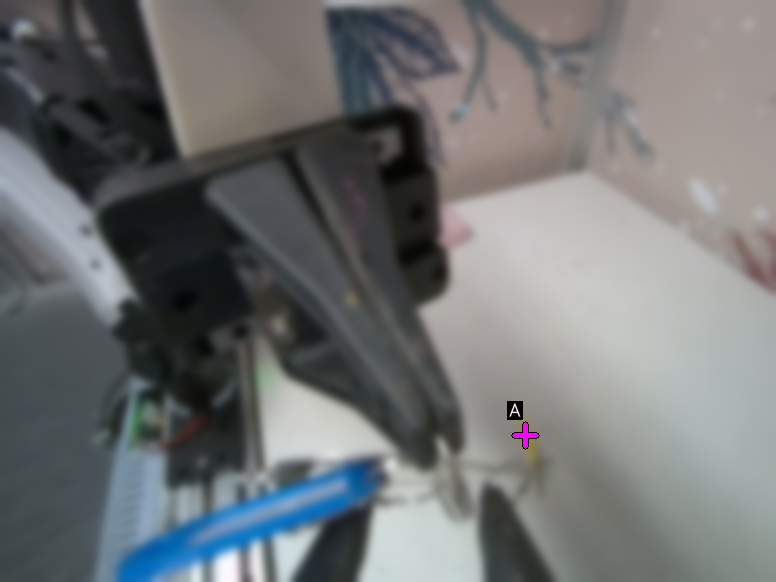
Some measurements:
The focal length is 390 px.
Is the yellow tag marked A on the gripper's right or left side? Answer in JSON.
{"answer": "right"}
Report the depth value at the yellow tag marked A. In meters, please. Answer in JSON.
{"answer_m": 0.406}
